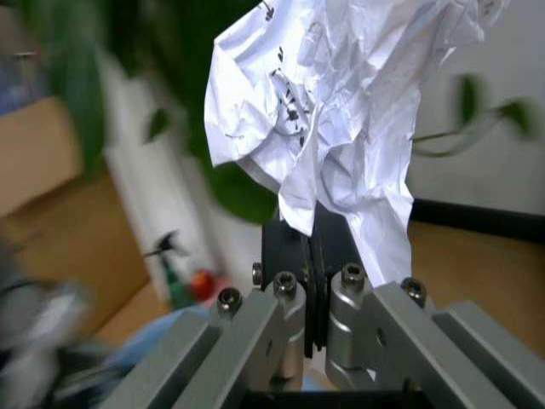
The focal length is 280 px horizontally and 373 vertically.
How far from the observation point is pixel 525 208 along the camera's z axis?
0.702 metres

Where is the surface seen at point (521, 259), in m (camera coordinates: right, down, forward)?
(0.629, 0.097, 0.687)

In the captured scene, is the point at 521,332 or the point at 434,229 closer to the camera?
the point at 521,332

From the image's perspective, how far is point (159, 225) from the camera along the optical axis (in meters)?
0.852

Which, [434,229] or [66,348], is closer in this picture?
[66,348]

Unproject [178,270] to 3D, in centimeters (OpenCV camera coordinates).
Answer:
(-27.1, 13.7, 80.4)

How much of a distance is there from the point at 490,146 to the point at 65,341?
0.903 m

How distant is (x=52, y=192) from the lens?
77.4cm

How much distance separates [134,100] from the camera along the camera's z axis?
0.727 metres

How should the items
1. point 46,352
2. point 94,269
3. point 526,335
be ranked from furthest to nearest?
point 94,269 > point 526,335 > point 46,352

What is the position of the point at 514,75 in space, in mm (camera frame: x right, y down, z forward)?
(549, -224, 615)

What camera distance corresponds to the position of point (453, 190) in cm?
79.7

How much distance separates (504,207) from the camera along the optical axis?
730mm

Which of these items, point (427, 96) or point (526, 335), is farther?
point (427, 96)

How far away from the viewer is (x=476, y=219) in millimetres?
777

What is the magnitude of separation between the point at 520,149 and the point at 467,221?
193 millimetres

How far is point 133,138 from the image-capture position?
2.502ft

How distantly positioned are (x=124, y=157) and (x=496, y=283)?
39.28 inches

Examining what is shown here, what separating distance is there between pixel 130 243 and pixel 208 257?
303 millimetres

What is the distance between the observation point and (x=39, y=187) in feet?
2.364

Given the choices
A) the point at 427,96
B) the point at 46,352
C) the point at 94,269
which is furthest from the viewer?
the point at 94,269

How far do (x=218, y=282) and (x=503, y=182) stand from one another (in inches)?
32.48

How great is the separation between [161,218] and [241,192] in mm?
530
